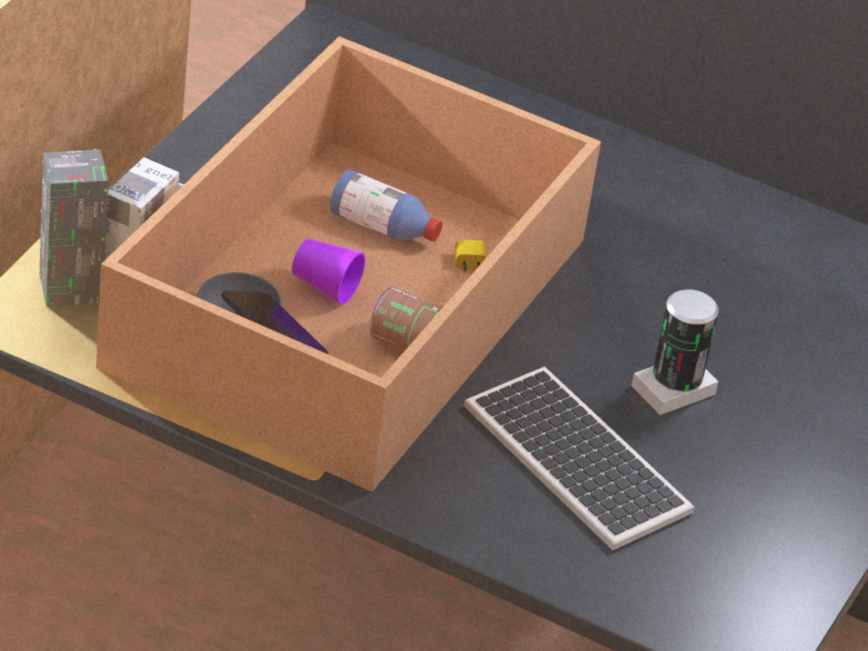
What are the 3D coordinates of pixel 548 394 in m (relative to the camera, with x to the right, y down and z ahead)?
(0.146, 0.088, 3.928)

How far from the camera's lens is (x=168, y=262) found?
3.942 m

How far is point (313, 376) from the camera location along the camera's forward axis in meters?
3.718

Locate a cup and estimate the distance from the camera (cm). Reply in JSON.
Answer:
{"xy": [329, 268], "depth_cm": 399.9}

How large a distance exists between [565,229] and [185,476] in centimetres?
95.9

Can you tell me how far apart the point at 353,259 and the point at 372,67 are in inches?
12.99

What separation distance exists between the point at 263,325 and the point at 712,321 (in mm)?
565

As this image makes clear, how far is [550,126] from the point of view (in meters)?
4.108

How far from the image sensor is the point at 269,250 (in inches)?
161.79

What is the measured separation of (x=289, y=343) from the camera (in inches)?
146.20

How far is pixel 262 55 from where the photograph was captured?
175.26 inches

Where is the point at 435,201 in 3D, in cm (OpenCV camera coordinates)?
(0.2, -17.1, 423.0)

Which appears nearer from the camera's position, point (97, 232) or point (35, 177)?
point (97, 232)

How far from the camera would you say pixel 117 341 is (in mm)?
3850

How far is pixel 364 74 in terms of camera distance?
420.9 centimetres

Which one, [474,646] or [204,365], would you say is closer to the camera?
[204,365]

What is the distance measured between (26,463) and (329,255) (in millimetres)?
963

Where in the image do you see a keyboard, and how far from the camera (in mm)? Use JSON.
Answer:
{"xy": [579, 457], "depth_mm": 3844}
